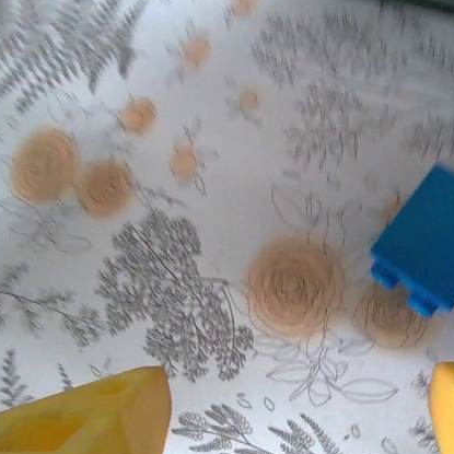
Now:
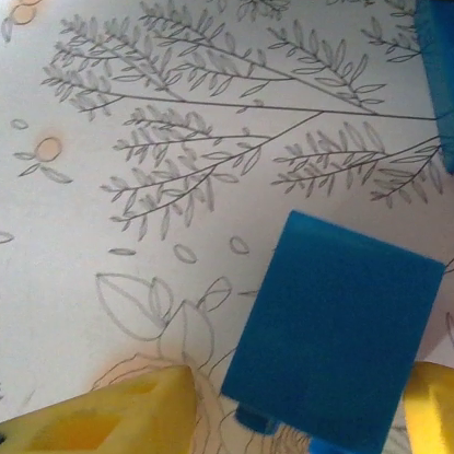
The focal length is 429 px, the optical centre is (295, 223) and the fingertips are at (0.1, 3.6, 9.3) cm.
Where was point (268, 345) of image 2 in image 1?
[407, 231]
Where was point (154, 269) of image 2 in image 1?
[311, 188]
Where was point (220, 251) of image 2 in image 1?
[357, 183]
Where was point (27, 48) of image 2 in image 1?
[241, 32]
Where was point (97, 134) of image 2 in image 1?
[283, 95]
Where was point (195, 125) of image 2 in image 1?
[351, 97]
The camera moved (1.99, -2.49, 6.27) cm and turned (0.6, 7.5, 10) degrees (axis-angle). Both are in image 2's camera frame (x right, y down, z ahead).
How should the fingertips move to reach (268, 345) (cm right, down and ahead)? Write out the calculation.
In image 1: (407, 231)
Lens distortion: small
Corrected for the turn = (407, 231) rotated by (-0.6, -7.5, -10) degrees = (349, 221)
Parallax in y = 221 - 345 = -124 px
Pixels from centre = 221 - 223 = -2 px
Depth = (focal length * move down - pixels from centre * move ahead) / parallax = (429 * (-2.49) - (-2) * 6.27) / (-124) = (-1068.21 - (-12.54)) / (-124) = -1055.67 / (-124) = 8.5 cm
Right of the camera = (x - centre x) * depth / focal length = (268 - 295) * 8.5 / 429 = -0.5 cm
Down from the camera = (y - centre y) * depth / focal length = (345 - 223) * 8.5 / 429 = 2.4 cm
Offset = (right, down, depth) - fingertips = (-0.5, 2.4, 8.5) - (0.1, 3.6, 9.3) = (-0.6, -1.2, -0.8) cm
Would the fingertips close on that exact spot? maybe
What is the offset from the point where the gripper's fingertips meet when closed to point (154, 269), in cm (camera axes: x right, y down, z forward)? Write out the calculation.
In image 1: (311, 188)
Lens distortion: small
Corrected for the turn = (311, 188) rotated by (-0.6, -7.5, -10) degrees = (249, 195)
Parallax in x = 249 - 154 = 95 px
Pixels from centre = 249 - 295 = -46 px
Depth = (focal length * move right - pixels from centre * move ahead) / parallax = (429 * 1.99 - (-46) * 6.27) / 95 = (853.71 - (-288.42)) / 95 = 1142.13 / 95 = 12.0 cm
Right of the camera = (x - centre x) * depth / focal length = (154 - 295) * 12.0 / 429 = -3.9 cm
Down from the camera = (y - centre y) * depth / focal length = (269 - 223) * 12.0 / 429 = 1.3 cm
Offset = (right, down, depth) - fingertips = (-3.9, 1.3, 12.0) - (0.1, 3.6, 9.3) = (-4.0, -2.3, 2.7) cm
Would the fingertips close on that exact spot? no
